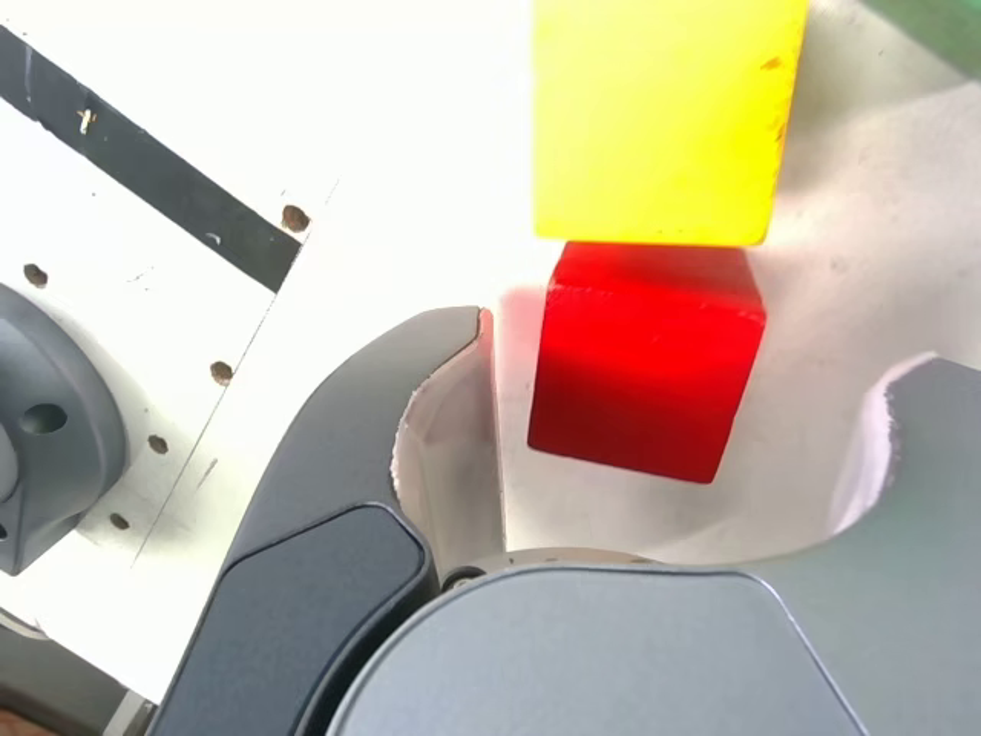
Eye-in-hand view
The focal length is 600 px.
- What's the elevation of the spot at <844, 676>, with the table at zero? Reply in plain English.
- Its height is 109 mm.
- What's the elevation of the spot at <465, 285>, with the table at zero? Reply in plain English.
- It's 0 mm up.
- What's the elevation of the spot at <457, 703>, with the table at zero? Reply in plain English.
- Its height is 118 mm.
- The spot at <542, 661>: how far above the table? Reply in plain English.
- Its height is 113 mm.
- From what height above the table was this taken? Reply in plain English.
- It's 146 mm up.
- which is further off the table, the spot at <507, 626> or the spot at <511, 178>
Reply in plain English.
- The spot at <507, 626> is higher.
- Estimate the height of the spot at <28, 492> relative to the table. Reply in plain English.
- Its height is 24 mm.
